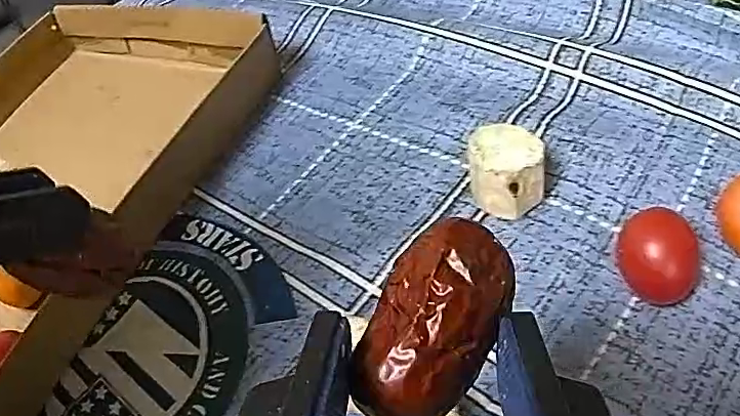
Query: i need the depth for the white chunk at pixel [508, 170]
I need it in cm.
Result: 24 cm.
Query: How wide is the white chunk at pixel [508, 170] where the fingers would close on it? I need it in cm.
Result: 3 cm.
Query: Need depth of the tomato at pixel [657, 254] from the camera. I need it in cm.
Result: 20 cm.
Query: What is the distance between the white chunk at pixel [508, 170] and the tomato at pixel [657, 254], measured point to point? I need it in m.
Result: 0.07 m.
